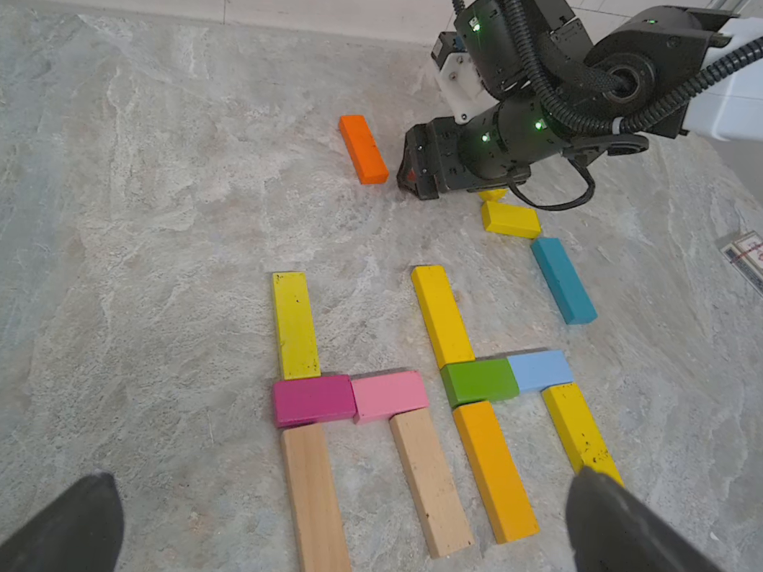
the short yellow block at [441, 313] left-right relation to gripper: right
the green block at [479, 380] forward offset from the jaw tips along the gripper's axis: 236 millimetres
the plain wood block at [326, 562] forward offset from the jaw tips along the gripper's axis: 115 millimetres
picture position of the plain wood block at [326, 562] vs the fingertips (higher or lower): lower
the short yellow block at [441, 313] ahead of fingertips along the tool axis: 281 millimetres
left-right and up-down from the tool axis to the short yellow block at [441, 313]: right by 83 millimetres, down by 176 millimetres
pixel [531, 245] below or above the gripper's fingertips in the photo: above
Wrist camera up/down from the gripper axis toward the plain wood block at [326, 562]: down
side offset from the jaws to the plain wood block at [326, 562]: left by 13 millimetres
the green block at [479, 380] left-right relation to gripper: right
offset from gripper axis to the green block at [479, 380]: right by 110 millimetres, down by 205 millimetres
